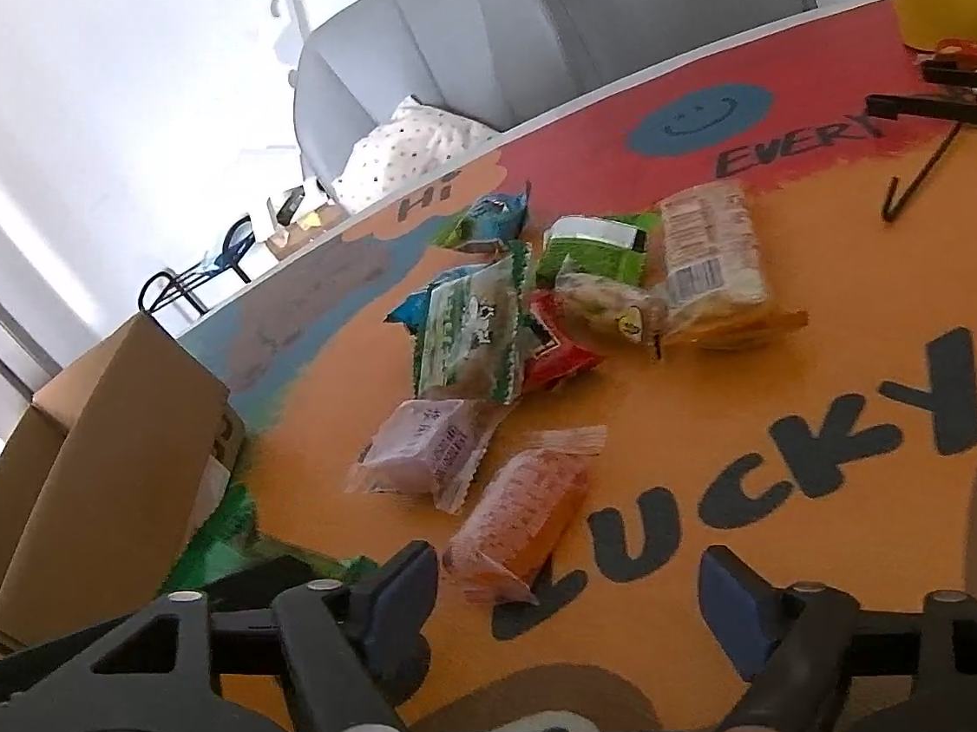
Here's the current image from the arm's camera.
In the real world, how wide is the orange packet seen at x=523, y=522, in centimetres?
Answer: Roughly 2.9 cm
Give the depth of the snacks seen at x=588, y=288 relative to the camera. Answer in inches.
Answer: Roughly 10.1 in
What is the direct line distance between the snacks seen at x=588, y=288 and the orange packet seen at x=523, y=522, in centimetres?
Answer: Roughly 10.2 cm
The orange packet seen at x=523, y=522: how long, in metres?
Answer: Roughly 0.066 m
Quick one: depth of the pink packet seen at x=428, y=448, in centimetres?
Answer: Roughly 23.1 cm
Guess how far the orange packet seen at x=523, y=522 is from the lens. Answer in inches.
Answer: Roughly 7.9 in
